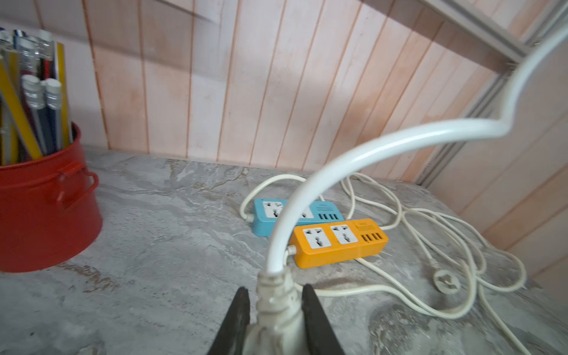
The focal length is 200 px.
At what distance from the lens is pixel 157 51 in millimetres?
325

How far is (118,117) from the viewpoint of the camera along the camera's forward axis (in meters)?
0.36

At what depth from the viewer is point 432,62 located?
469mm

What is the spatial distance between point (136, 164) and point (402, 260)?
19.57 inches

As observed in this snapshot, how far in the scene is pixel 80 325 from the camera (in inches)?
6.87

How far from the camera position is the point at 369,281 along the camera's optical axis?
303mm

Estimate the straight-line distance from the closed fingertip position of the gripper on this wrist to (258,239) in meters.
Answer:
0.21

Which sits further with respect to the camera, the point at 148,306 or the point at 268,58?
the point at 268,58

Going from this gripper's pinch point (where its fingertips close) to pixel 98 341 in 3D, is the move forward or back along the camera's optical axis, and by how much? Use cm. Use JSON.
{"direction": "forward", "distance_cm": 7.5}

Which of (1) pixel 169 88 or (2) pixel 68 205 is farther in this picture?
(1) pixel 169 88

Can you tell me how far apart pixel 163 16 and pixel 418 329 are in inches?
21.94

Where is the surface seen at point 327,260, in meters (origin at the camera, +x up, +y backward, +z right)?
(-0.108, -0.291, 0.071)

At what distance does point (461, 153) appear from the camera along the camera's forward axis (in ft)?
2.03

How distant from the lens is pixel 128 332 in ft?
0.59

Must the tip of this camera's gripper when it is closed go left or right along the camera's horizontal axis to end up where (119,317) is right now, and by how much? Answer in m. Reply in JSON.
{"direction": "left", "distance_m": 0.150}

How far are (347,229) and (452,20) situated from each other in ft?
1.42

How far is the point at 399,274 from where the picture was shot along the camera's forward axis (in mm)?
330

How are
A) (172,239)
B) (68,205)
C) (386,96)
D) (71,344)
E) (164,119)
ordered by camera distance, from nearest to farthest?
(71,344)
(68,205)
(172,239)
(164,119)
(386,96)

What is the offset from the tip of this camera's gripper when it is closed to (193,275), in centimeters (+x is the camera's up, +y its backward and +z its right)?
(-5.3, -13.9, -10.1)

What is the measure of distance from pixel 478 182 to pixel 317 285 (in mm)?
625

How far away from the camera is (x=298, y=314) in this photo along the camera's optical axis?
7.2 cm

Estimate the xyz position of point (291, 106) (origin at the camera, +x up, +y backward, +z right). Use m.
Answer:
(0.155, -0.440, 0.027)

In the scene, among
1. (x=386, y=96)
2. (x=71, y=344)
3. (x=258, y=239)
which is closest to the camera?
(x=71, y=344)

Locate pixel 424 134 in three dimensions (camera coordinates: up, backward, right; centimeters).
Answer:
(1.4, -6.2, 4.6)

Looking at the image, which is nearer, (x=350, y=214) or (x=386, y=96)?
(x=350, y=214)

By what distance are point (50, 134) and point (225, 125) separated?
0.29 metres

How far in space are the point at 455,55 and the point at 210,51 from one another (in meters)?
0.56
